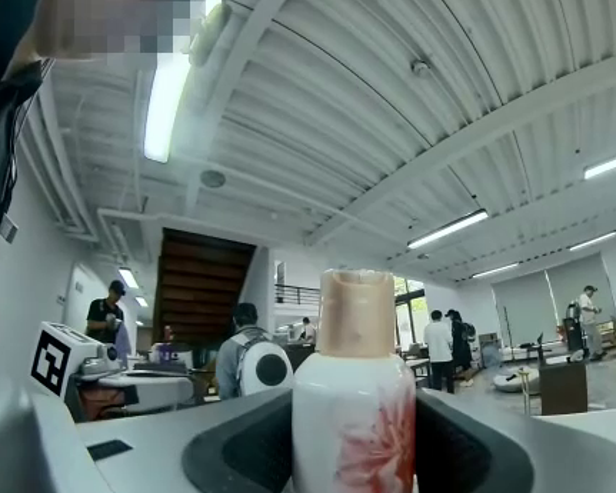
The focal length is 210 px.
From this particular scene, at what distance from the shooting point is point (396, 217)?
281.5 cm

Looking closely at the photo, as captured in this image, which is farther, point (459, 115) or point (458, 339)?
point (458, 339)

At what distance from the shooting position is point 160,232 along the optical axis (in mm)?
2595

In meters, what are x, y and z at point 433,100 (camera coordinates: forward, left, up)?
(1.341, -0.889, 1.166)

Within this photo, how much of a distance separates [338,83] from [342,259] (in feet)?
8.302

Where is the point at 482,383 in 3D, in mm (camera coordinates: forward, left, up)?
(3042, -3608, -2910)

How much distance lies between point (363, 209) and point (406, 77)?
4.532 ft

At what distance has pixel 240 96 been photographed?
147.4 centimetres

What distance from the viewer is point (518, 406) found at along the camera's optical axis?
1599 mm

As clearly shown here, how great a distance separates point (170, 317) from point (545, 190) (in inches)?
231.37

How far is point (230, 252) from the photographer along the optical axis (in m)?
3.232

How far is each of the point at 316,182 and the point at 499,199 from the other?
8.023ft

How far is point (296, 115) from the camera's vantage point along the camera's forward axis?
1.615 metres

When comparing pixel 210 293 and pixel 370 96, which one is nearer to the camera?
pixel 370 96

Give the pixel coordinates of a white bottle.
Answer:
(353, 439)

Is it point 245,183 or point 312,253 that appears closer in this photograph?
point 245,183

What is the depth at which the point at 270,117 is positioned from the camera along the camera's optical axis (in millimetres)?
1644

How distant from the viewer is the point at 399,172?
200.5cm
